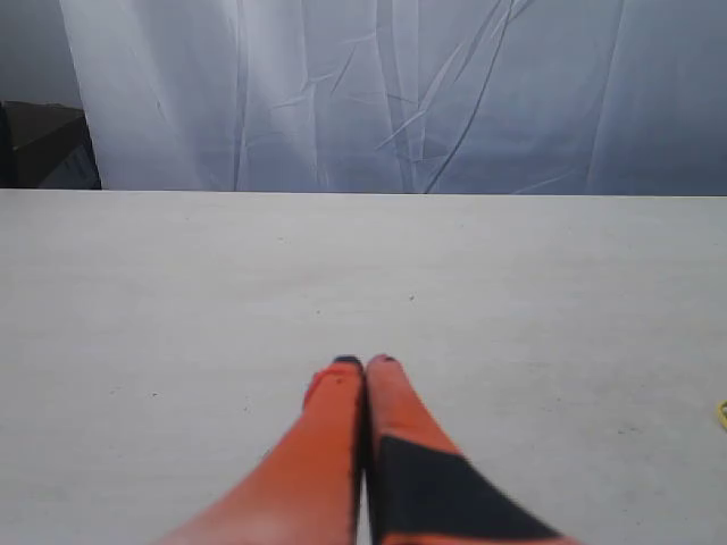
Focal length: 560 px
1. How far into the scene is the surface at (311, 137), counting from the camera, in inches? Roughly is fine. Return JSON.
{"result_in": 32}
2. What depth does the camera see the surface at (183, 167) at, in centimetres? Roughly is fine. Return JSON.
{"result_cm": 81}
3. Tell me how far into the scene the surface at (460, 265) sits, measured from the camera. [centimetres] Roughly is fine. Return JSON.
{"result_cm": 56}
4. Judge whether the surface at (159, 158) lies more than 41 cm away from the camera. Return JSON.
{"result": true}
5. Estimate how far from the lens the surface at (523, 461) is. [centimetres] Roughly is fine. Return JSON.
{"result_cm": 35}
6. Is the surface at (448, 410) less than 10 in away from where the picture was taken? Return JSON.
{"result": false}
